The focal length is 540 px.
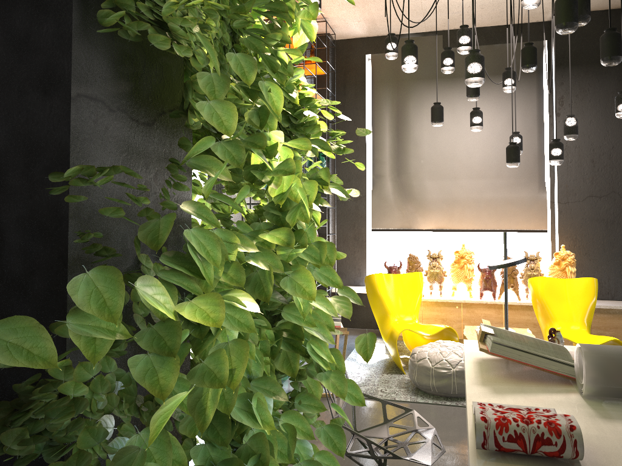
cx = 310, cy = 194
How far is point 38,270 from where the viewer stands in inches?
40.0

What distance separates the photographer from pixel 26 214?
1.03 m

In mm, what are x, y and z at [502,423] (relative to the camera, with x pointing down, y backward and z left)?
(651, -1521, -541)

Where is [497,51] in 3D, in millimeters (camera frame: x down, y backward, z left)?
(-1825, -6858, -2376)

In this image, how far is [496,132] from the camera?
6820 mm

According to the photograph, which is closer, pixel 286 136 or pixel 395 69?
pixel 286 136

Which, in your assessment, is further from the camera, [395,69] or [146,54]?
[395,69]

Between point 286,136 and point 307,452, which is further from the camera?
point 286,136

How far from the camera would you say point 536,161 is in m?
6.68

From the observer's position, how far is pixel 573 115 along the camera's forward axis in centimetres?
498

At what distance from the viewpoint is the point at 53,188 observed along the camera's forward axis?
921 millimetres

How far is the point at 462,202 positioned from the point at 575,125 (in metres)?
2.13

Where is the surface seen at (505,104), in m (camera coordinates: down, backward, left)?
(-1.13, -6.80, -2.47)

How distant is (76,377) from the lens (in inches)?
30.9

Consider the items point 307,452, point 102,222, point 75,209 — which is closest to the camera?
point 75,209

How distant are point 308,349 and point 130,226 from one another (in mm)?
474

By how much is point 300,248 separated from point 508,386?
1483mm

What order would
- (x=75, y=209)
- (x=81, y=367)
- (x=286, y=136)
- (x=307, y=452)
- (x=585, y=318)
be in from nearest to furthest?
(x=81, y=367) < (x=75, y=209) < (x=307, y=452) < (x=286, y=136) < (x=585, y=318)

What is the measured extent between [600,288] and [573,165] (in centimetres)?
146

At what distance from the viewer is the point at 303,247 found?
3.63ft

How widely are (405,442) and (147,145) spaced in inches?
76.9

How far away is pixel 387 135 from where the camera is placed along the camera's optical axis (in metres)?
7.18

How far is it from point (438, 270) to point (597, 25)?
11.4 feet
